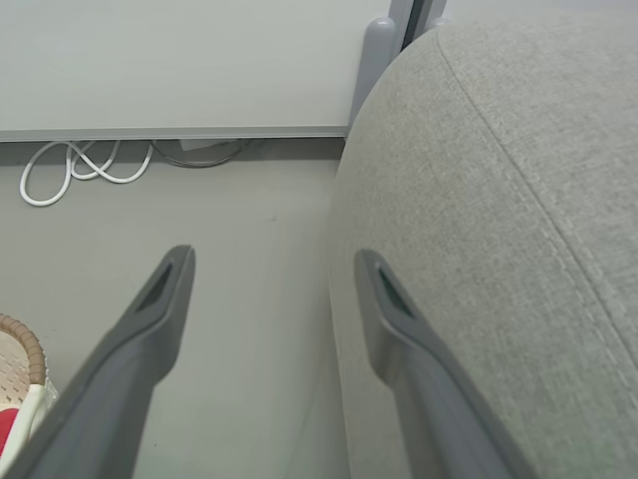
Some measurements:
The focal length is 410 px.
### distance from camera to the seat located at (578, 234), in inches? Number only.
5.7

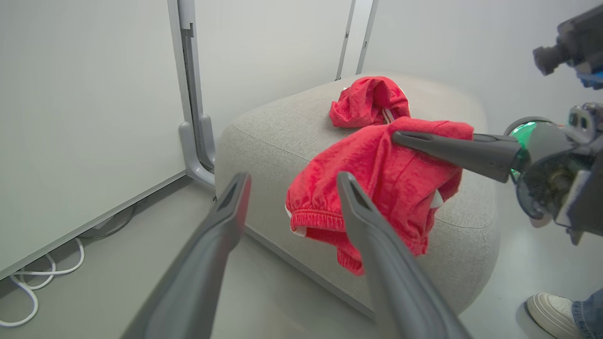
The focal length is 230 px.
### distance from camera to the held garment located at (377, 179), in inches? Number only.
7.3

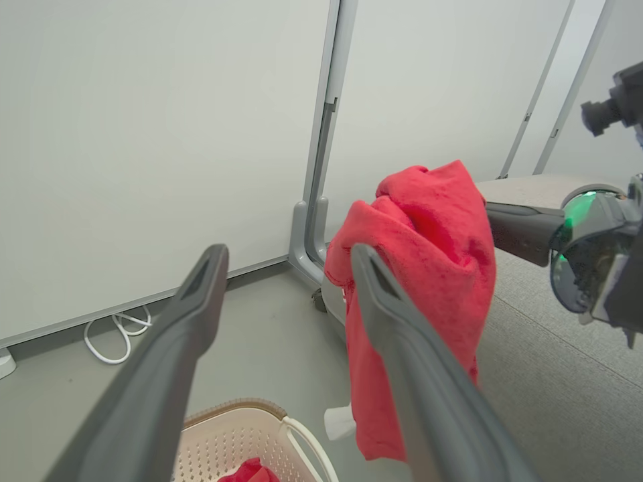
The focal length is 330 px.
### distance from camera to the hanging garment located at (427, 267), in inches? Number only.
5.2

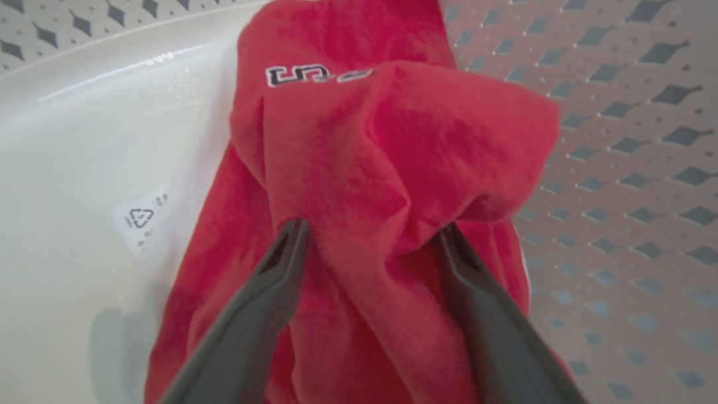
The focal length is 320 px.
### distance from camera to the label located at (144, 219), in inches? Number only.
5.5

